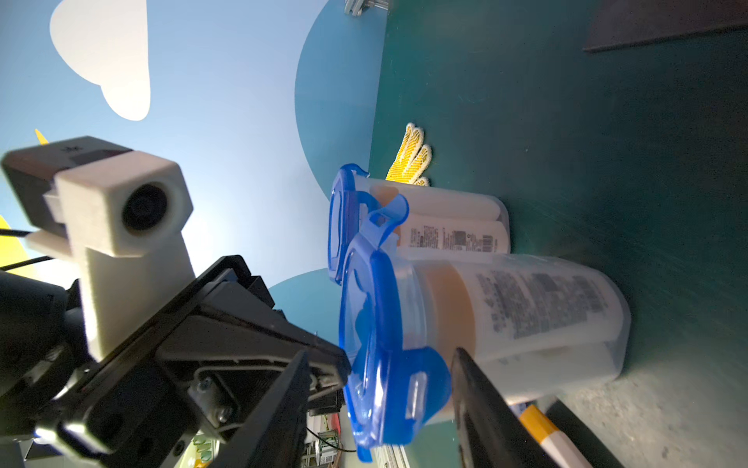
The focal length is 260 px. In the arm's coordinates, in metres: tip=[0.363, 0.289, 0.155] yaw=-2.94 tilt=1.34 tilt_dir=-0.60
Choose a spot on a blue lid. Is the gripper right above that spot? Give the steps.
Blue lid: pixel (398, 389)
Going straight down, the gripper lands at: (406, 367)
Error right in the image: about -0.001 m
Error up in the image: about -0.007 m
Image right, in the arm's axes = (cos(yaw), sin(yaw)) = (cos(-2.94), sin(-2.94)) = (-0.980, -0.200)
Image up, in the arm's axes = (-sin(yaw), cos(yaw)) = (0.200, -0.980)
Move = error right * image right + error up * image up = -0.001 * (-0.980, -0.200) + (-0.007) * (0.200, -0.980) = (0.000, 0.007) m
Target = tip + move = (0.363, 0.289) + (0.000, 0.007) = (0.363, 0.296) m
Length of the move = sqrt(0.000^2 + 0.007^2) = 0.007 m
Lined up (within 0.02 m)? 0.007 < 0.02, so yes
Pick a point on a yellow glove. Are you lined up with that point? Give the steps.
Yellow glove: pixel (414, 155)
Going straight down, the gripper lands at: (406, 367)
Error right in the image: about -0.225 m, ignoring height (the point only appears right of the landing spot because of the viewpoint)
Error up in the image: about 0.237 m
Image right, in the arm's axes = (cos(yaw), sin(yaw)) = (cos(-2.94), sin(-2.94)) = (-0.980, -0.200)
Image up, in the arm's axes = (-sin(yaw), cos(yaw)) = (0.200, -0.980)
Move = error right * image right + error up * image up = -0.225 * (-0.980, -0.200) + 0.237 * (0.200, -0.980) = (0.268, -0.187) m
Target = tip + move = (0.363, 0.289) + (0.268, -0.187) = (0.631, 0.102) m
Length of the move = sqrt(0.268^2 + (-0.187)^2) = 0.327 m
Lined up (within 0.02 m)? 0.327 >= 0.02, so no
